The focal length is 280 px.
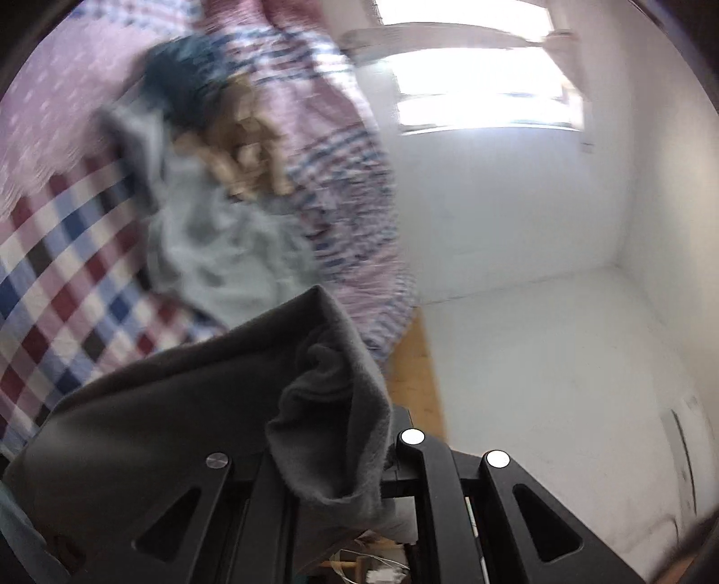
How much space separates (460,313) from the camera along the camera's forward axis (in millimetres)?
1791

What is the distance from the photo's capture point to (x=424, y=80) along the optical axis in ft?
3.357

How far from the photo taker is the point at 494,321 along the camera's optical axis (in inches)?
65.25

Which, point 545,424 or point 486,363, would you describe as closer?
point 545,424

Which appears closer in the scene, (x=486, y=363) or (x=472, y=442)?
(x=472, y=442)

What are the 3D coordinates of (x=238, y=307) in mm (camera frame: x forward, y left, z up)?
(445, 198, 9)

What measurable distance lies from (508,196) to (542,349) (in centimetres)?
95.3

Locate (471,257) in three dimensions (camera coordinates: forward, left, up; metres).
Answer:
(1.671, -0.768, 0.356)

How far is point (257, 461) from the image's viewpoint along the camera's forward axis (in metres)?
0.075

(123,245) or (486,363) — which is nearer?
(123,245)

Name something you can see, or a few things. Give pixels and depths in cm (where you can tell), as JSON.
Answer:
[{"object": "light blue garment", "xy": [216, 252], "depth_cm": 39.9}, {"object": "dark grey garment", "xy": [189, 404]}]

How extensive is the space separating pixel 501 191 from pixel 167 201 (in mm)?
1654

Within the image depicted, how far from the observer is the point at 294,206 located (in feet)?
2.419

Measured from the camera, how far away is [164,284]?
0.256 meters

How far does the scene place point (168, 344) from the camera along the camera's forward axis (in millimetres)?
262

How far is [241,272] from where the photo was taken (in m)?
0.480

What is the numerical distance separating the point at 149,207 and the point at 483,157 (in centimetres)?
155.2

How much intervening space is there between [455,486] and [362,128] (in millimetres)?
1075
